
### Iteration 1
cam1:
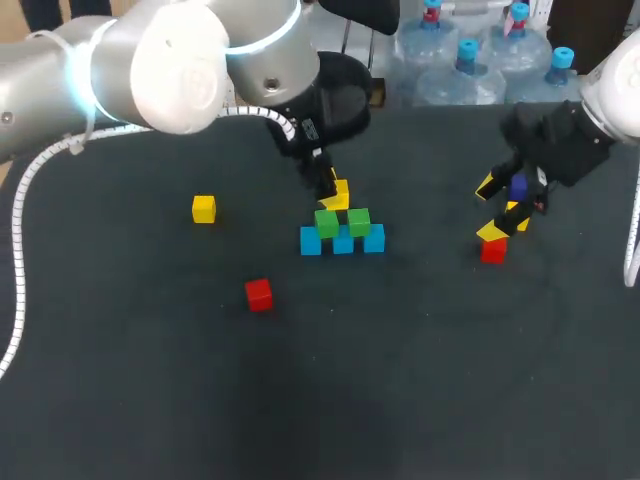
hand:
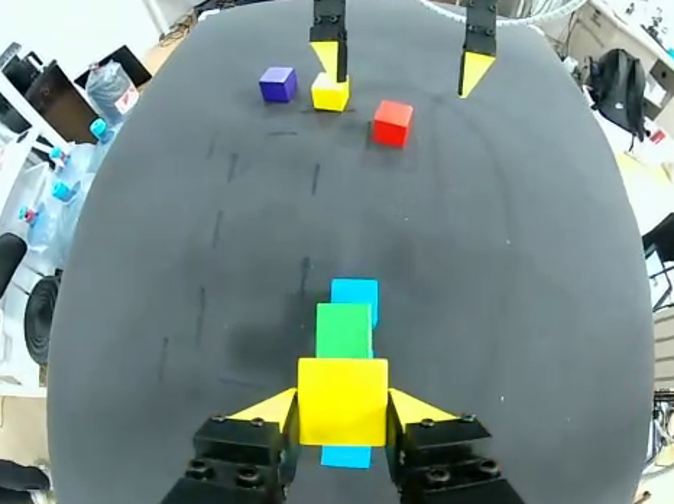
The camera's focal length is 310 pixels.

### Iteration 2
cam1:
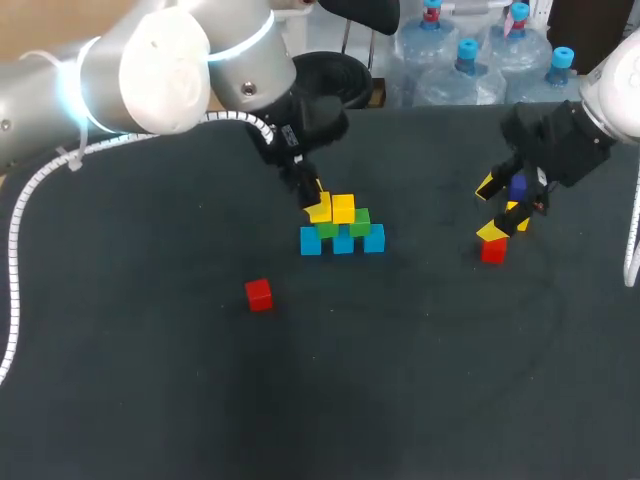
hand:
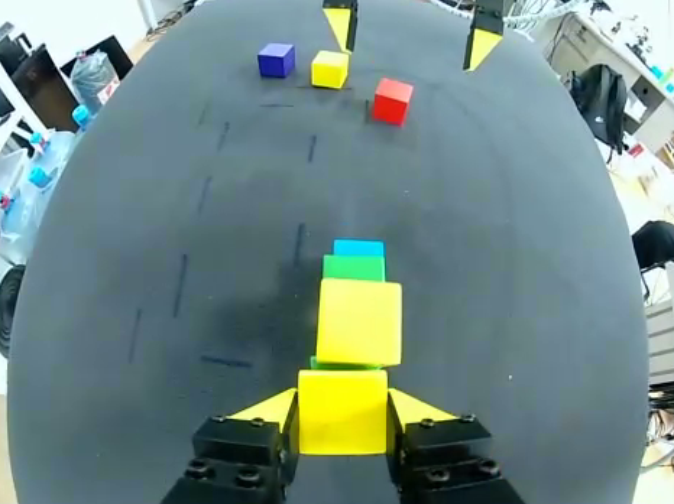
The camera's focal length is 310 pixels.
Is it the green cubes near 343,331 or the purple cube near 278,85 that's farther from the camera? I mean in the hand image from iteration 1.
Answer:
purple cube
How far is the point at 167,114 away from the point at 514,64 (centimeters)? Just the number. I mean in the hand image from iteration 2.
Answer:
50.0
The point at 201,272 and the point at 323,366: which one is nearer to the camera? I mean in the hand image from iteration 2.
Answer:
point at 323,366
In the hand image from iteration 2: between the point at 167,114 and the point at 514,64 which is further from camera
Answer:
point at 514,64
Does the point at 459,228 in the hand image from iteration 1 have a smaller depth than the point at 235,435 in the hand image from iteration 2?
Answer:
No
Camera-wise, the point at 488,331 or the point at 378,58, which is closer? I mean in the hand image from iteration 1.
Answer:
point at 488,331
